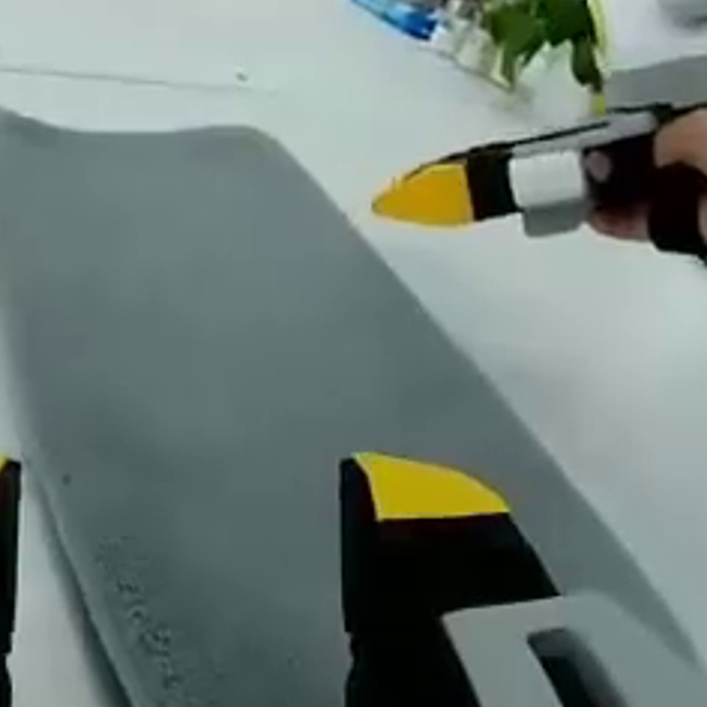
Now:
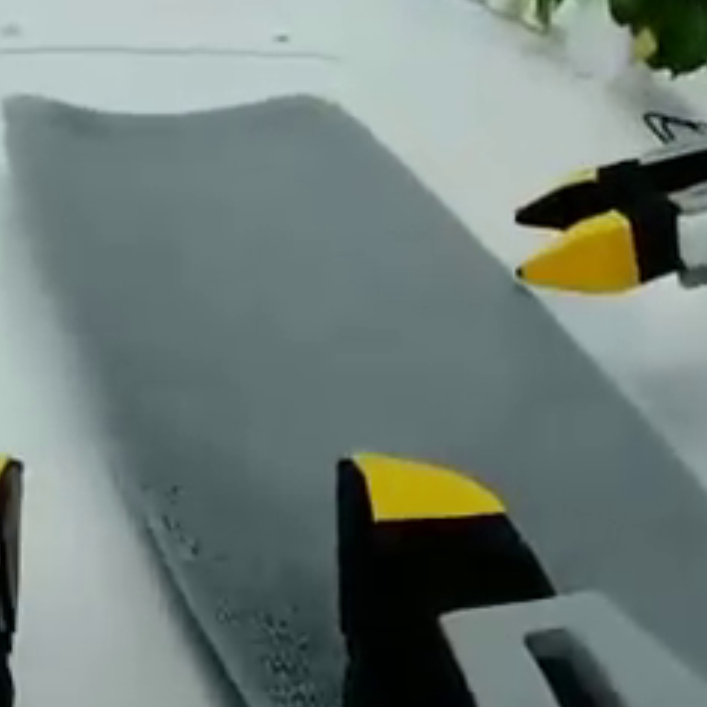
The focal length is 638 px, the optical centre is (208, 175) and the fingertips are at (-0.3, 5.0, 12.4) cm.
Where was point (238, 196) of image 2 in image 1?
[164, 204]
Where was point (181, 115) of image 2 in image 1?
[126, 134]
